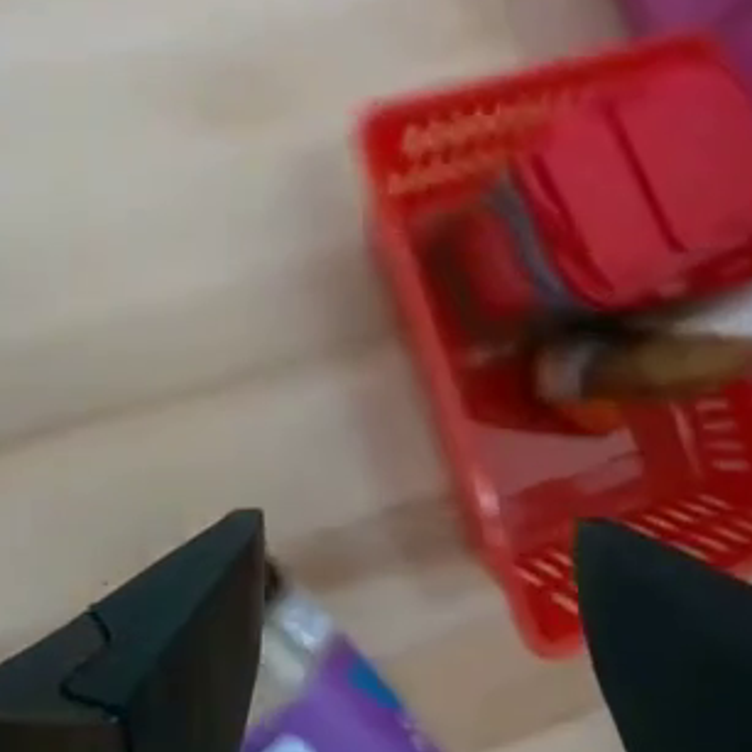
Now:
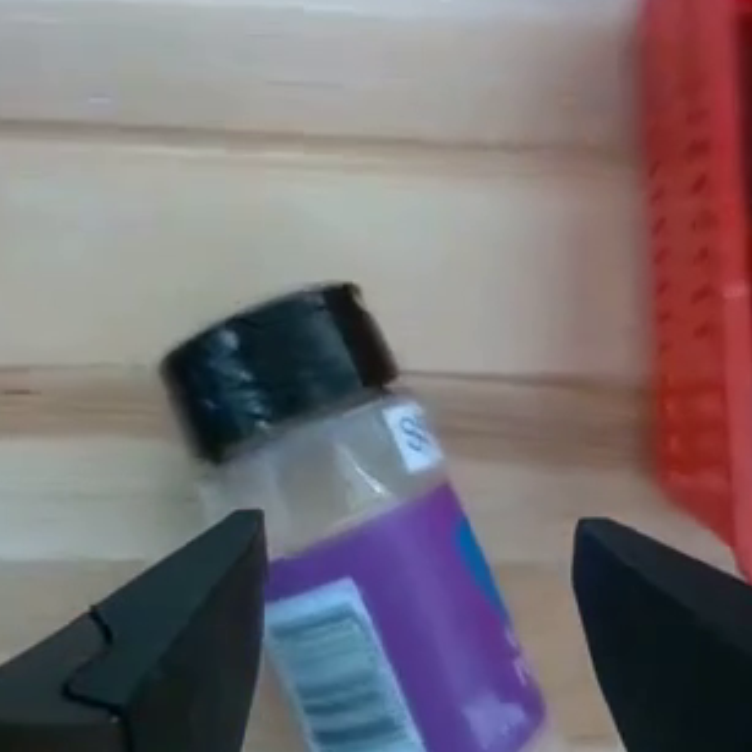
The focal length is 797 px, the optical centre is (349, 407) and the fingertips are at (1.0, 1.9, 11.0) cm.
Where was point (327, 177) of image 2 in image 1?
[179, 423]
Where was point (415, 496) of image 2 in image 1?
[317, 659]
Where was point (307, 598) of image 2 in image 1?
out of view
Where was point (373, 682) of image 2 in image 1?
out of view
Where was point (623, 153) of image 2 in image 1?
[385, 331]
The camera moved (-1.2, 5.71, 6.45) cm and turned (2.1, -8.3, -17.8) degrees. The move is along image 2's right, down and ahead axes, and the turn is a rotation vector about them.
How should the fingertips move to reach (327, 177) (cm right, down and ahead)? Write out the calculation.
Same point in image 1: (179, 423)
Lens distortion: small
Corrected for the turn = (179, 423) rotated by (-2.1, 8.3, 17.8) degrees = (294, 417)
Disparity in y = 417 - 177 = 240 px
Pixels from centre = 417 - 407 = 10 px
Depth = (focal length * move down - pixels from centre * move ahead) / disparity = (797 * 5.71 - 10 * 6.45) / 240 = (4550.87 - 64.5) / 240 = 4486.37 / 240 = 18.7 cm
Right of the camera = (x - centre x) * depth / focal length = (327 - 349) * 18.7 / 797 = -0.5 cm
Down from the camera = (y - centre y) * depth / focal length = (177 - 407) * 18.7 / 797 = -5.4 cm
Offset = (right, down, depth) - fingertips = (-0.5, -5.4, 18.7) - (1.0, 1.9, 11.0) = (-1.5, -7.3, 7.7) cm
If I closed now, would that point be between the fingertips? no
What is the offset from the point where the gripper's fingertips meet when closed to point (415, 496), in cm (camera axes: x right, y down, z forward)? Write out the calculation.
Same point in image 1: (317, 659)
Lens distortion: small
Corrected for the turn = (317, 659) rotated by (-2.1, 8.3, 17.8) degrees = (350, 686)
Disparity in y = 686 - 496 = 190 px
Pixels from centre = 686 - 407 = 279 px
Depth = (focal length * move down - pixels from centre * move ahead) / disparity = (797 * 5.71 - 279 * 6.45) / 190 = (4550.87 - 1799.55) / 190 = 2751.32 / 190 = 14.5 cm
Right of the camera = (x - centre x) * depth / focal length = (415 - 349) * 14.5 / 797 = 1.2 cm
Down from the camera = (y - centre y) * depth / focal length = (496 - 407) * 14.5 / 797 = 1.6 cm
Offset = (right, down, depth) - fingertips = (1.2, 1.6, 14.5) - (1.0, 1.9, 11.0) = (0.2, -0.3, 3.5) cm
If I closed now, would that point be between the fingertips? no
